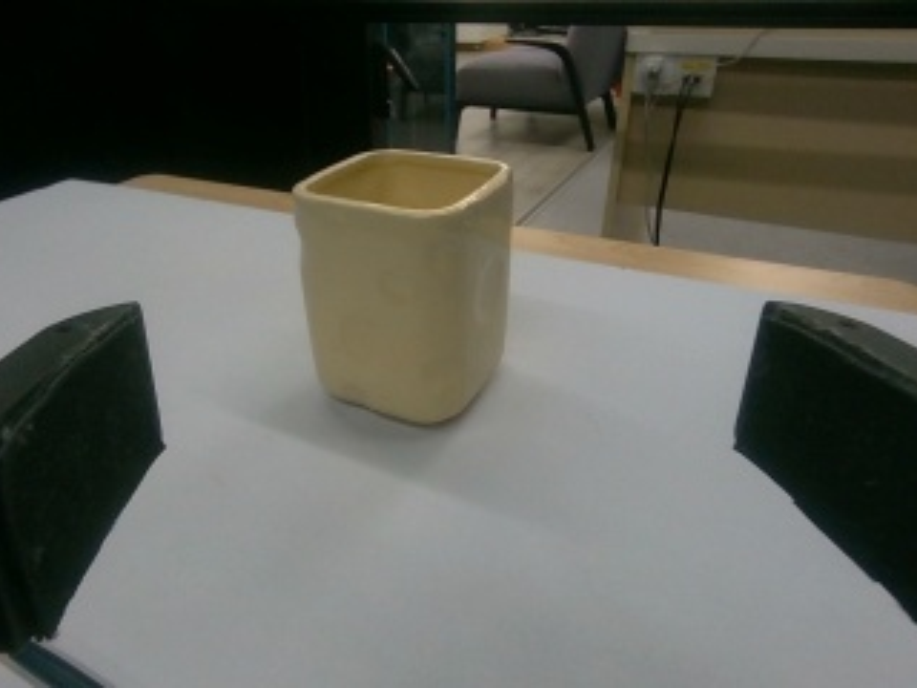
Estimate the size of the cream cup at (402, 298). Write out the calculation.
True span ≈ 13.7 cm
Opposite edges: (402, 150), (402, 419)
Span in pixels = 419 - 150 = 269 px
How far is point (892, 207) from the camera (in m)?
1.258
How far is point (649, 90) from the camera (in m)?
1.431
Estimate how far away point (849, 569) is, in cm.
21.5
